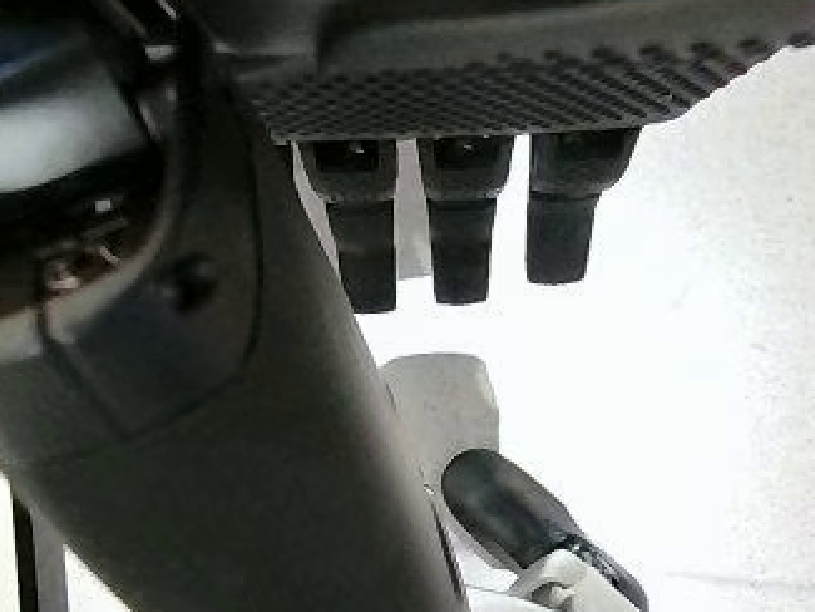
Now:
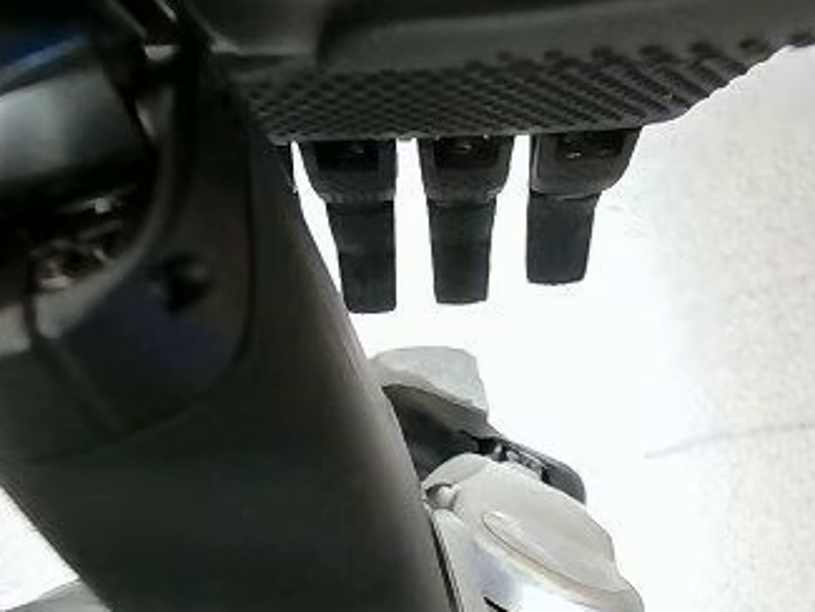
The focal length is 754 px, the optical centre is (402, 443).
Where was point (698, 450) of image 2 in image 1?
[772, 607]
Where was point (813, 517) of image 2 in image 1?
out of view
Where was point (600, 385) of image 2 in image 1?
[693, 514]
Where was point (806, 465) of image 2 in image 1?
out of view
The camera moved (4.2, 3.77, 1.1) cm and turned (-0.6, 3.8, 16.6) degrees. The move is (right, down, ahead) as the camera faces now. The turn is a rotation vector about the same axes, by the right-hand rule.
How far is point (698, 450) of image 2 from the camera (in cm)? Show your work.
In image 1: (772, 607)
Lens distortion: small
With the camera's turn undone = (772, 607) rotated by (0.6, -3.8, -16.6) degrees = (741, 492)
Parallax in x = 741 - 698 = 43 px
Pixels from centre = 741 - 402 = 339 px
Depth = (focal length * move right - pixels from centre * move ahead) / parallax = (754 * 4.2 - 339 * 1.1) / 43 = (3166.8 - 372.9) / 43 = 2793.9 / 43 = 65.0 cm
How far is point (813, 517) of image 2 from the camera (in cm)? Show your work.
In image 1: out of view, so can't triangulate
Estimated depth ≈ 64.8 cm
